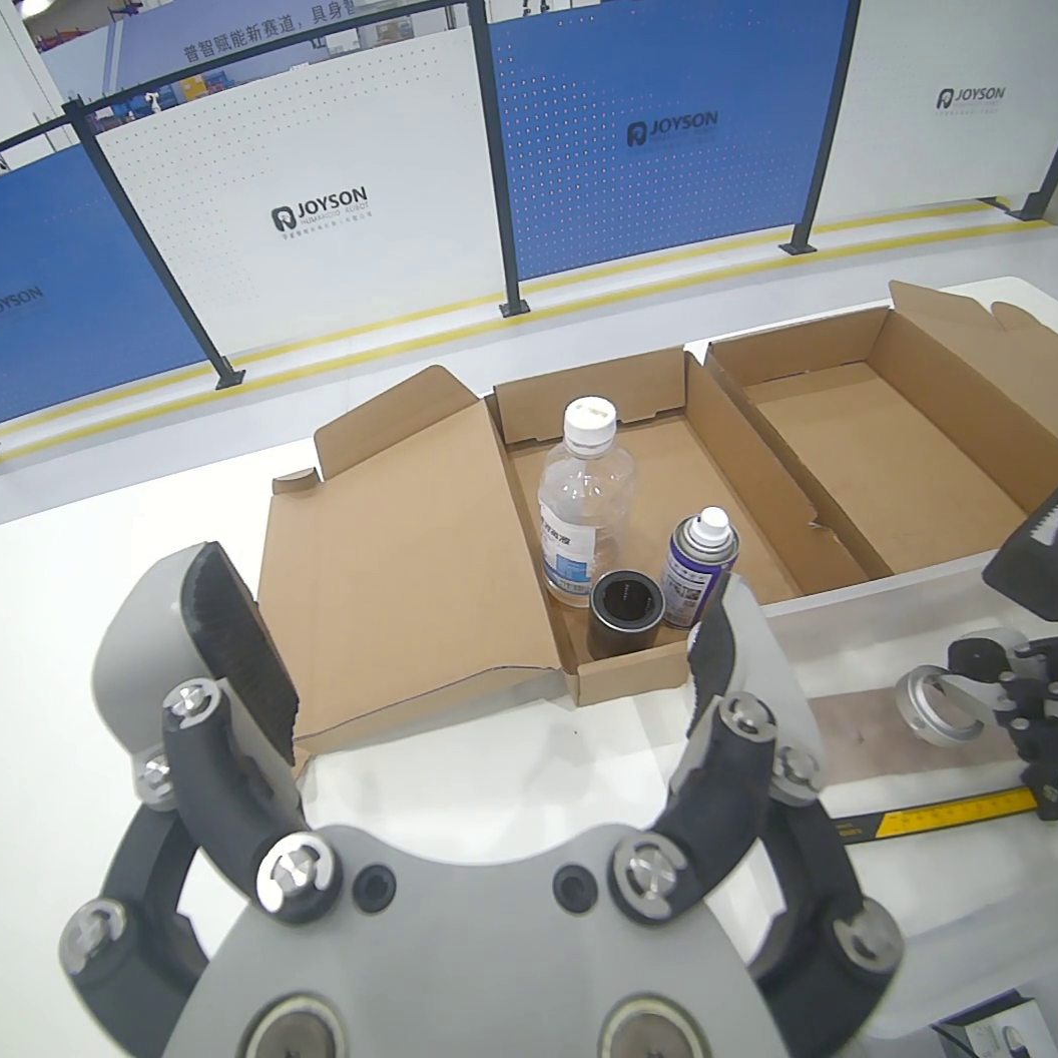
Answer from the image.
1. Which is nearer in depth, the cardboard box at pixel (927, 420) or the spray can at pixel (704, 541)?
That's the spray can.
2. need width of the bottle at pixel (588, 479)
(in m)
Approximately 0.061m.
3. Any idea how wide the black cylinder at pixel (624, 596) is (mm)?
The black cylinder at pixel (624, 596): about 47mm.
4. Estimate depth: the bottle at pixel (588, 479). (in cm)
Approximately 29.8cm.
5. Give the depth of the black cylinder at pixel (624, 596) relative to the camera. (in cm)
Close to 34.2cm.
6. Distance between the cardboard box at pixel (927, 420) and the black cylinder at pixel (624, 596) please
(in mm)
Just about 417mm.
